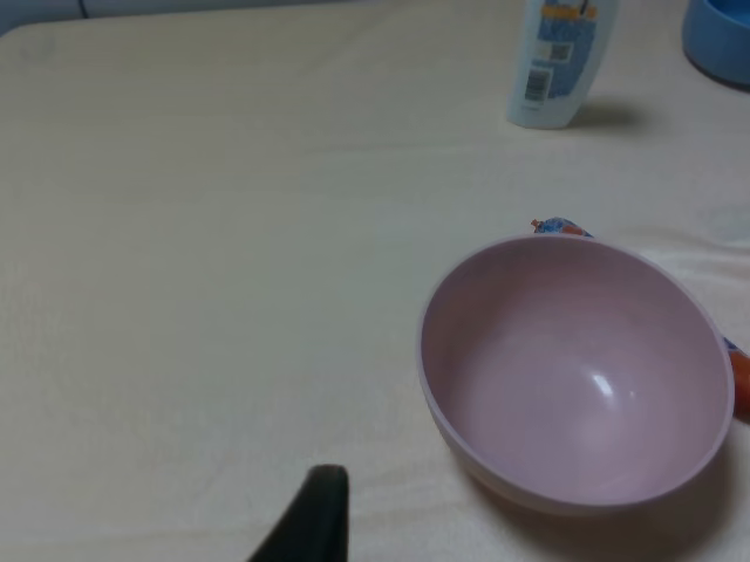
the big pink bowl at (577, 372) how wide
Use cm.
14.8 centimetres
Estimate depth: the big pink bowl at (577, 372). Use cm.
39.7 centimetres
